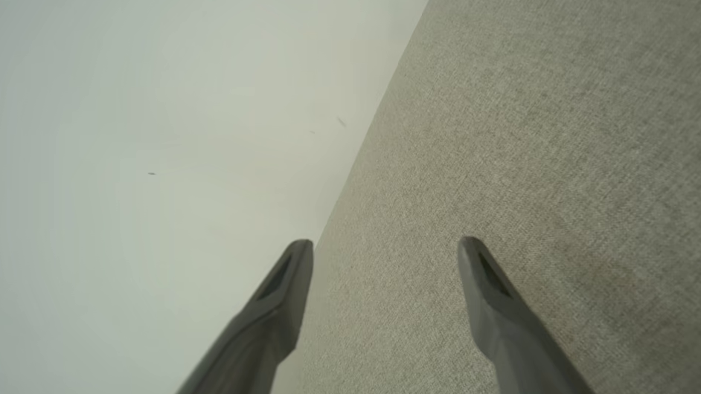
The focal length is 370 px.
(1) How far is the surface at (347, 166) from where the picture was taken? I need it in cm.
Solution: 62.0 centimeters
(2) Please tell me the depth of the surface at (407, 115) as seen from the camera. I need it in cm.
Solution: 28.6 centimeters
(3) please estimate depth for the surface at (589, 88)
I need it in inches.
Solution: 5.2 inches
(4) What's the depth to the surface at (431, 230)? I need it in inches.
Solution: 8.1 inches
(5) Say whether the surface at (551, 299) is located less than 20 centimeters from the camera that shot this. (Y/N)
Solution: Y
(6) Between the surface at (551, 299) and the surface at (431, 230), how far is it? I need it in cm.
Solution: 8.5 centimeters
